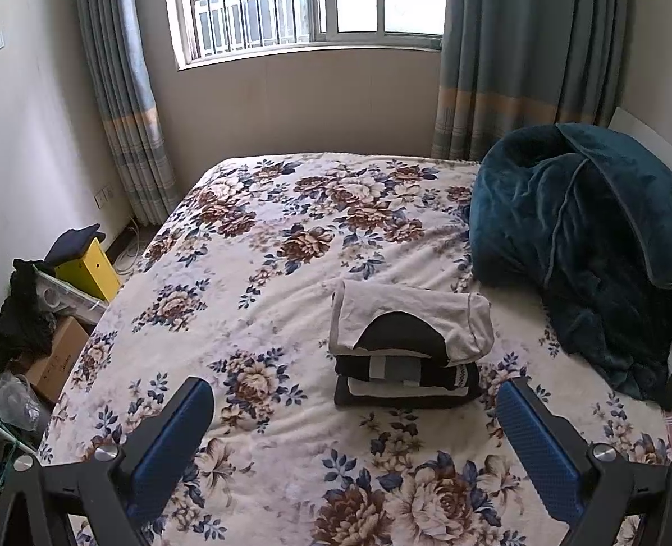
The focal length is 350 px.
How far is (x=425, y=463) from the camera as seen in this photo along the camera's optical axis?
0.567 meters

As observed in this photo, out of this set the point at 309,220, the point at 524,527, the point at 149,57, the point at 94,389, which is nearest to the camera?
the point at 524,527

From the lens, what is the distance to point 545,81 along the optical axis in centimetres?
109.2

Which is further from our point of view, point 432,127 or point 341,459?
point 432,127

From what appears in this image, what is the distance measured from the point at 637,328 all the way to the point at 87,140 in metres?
2.425

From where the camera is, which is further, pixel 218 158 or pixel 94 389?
pixel 218 158

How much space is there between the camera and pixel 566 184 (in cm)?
77.9

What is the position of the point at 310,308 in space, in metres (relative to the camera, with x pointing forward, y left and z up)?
(0.845, 0.062, -0.087)

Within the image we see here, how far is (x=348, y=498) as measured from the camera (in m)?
0.523

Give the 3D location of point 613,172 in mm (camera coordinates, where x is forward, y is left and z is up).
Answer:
(692, -765, 282)

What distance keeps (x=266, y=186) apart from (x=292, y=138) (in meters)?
0.485

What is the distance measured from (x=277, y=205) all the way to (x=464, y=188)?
689 mm

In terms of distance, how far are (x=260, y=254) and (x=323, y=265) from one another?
0.632 feet

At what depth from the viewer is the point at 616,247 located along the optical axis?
0.690 meters

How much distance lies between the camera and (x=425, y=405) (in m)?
0.648

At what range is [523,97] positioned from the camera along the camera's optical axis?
1.185 metres

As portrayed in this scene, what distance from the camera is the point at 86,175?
145.8 cm
